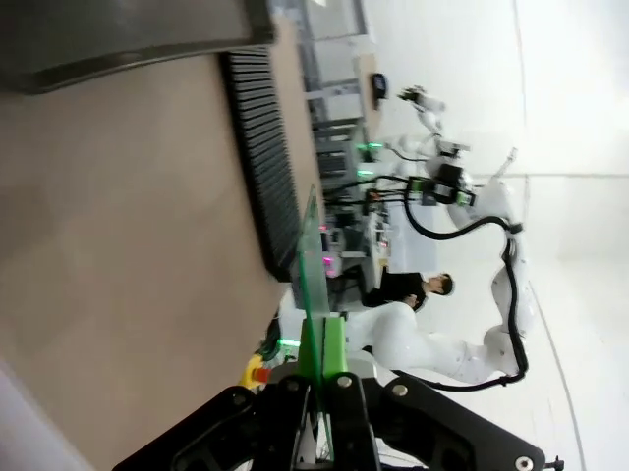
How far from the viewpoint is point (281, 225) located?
0.685m

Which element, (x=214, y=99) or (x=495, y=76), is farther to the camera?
(x=495, y=76)

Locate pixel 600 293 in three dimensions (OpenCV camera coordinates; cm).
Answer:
(361.7, 67.5, 343.7)

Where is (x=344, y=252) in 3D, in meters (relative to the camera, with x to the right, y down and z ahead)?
(0.243, 0.097, 2.852)

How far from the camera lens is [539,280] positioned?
400.5cm

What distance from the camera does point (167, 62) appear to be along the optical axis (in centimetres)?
38.0

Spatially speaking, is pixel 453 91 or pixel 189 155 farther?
pixel 453 91

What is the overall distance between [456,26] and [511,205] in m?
3.572

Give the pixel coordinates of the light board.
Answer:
[312,265]

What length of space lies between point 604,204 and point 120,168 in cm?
535.3

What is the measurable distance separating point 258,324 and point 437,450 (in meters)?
0.565

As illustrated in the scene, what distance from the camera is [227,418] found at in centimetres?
9.1

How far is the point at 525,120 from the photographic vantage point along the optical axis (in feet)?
11.769

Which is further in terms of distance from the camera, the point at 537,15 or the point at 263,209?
the point at 537,15

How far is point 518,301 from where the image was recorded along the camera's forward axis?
78.3 centimetres

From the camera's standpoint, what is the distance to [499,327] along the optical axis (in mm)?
907

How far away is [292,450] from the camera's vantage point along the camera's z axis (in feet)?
0.255

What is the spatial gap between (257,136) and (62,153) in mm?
377
